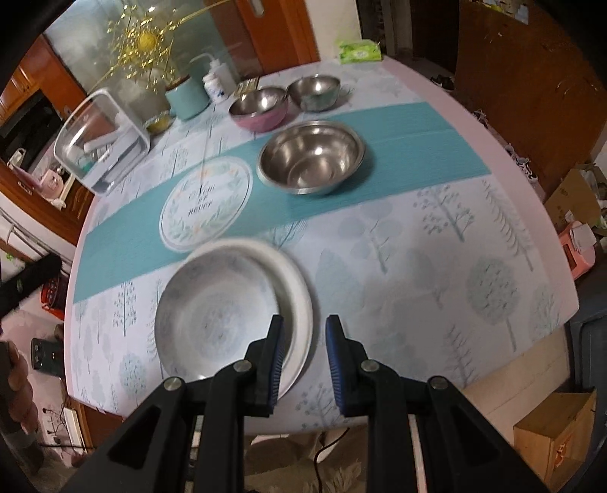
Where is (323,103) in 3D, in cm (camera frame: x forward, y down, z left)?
(37.0, -30.2, -3.7)

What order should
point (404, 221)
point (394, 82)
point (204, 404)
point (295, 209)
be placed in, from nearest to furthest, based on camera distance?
point (204, 404), point (404, 221), point (295, 209), point (394, 82)

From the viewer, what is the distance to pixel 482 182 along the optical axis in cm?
26.6

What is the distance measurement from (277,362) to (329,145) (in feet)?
1.078

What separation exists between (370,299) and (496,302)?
0.163m

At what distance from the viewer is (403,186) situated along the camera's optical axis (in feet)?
0.960

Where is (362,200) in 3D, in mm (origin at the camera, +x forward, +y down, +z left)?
(298, -82, -79)

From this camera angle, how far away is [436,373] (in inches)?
7.74

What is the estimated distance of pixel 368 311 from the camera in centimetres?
24.2

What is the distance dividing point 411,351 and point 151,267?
0.408m

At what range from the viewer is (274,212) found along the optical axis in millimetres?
322

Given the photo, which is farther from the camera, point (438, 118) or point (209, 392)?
point (438, 118)

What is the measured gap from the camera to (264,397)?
0.218 ft

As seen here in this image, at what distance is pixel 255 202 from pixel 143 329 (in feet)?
0.910

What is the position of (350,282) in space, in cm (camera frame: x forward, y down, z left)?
(25.9, 2.4, -5.3)

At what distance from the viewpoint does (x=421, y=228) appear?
0.264 m

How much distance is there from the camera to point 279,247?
298 millimetres

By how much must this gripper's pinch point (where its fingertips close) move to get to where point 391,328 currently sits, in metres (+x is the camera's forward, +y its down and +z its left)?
(0.100, 0.035, -0.092)

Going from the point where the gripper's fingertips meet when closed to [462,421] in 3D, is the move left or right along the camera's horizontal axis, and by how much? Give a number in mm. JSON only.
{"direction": "right", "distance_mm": 48}

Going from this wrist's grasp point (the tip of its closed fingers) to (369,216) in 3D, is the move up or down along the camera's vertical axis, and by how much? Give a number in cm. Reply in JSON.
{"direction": "up", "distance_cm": 9.4}

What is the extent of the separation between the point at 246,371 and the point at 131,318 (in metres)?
0.372

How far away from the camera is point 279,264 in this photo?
0.268 meters

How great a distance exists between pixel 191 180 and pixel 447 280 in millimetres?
465

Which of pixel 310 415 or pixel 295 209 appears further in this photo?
pixel 295 209

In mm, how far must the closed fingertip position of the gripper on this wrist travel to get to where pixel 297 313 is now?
114

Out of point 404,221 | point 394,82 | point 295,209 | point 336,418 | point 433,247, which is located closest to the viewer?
point 336,418
